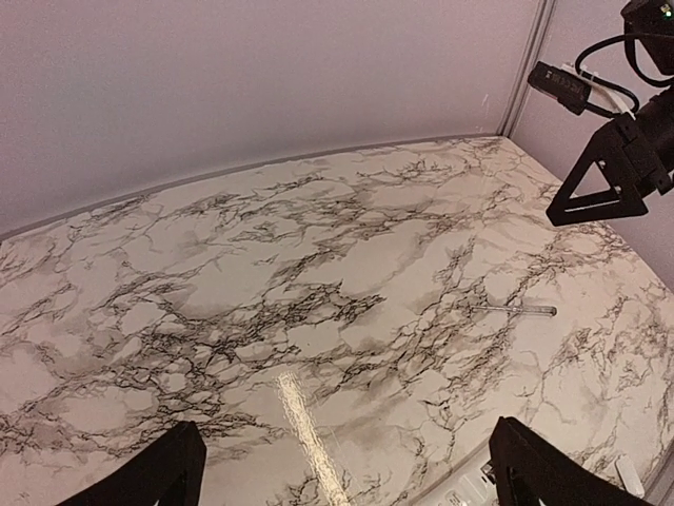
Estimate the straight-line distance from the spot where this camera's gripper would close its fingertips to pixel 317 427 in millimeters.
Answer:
242

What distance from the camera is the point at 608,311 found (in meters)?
0.442

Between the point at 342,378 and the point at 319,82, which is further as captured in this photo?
the point at 319,82

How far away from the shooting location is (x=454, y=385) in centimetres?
35.2

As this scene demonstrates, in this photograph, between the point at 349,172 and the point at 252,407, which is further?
the point at 349,172

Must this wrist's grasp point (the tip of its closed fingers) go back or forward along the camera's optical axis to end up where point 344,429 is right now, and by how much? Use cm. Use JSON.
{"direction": "forward", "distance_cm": 21.8}

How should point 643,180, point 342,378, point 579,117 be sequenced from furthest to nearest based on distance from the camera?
1. point 579,117
2. point 342,378
3. point 643,180

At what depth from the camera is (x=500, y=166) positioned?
0.692 meters

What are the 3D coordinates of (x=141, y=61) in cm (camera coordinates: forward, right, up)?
(40.2, -29.1, 28.6)

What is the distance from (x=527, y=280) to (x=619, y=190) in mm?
286

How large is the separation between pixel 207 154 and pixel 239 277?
0.879 ft

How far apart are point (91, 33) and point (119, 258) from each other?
32.4 centimetres

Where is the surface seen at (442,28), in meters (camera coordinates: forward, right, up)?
(0.570, 0.192, 0.446)

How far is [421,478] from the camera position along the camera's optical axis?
28.3cm

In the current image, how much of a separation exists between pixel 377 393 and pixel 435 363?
0.075m

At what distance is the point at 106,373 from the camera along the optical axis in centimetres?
31.2

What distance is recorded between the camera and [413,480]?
281mm

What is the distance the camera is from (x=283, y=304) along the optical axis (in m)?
0.403

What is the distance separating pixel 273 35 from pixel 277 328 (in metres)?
0.430

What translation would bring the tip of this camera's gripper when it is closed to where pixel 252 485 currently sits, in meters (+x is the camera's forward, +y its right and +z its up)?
(0.171, -0.082, -0.145)

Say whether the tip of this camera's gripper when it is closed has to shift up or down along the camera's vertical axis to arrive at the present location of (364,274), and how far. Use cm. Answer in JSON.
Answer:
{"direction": "up", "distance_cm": 3.5}

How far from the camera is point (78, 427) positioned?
0.265 m

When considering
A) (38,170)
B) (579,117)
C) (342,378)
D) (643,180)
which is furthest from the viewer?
(579,117)

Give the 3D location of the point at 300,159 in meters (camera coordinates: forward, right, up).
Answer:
(0.614, -0.076, 0.179)

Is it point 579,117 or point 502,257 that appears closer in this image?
point 502,257

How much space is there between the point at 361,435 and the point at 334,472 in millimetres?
45

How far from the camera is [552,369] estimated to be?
0.371m
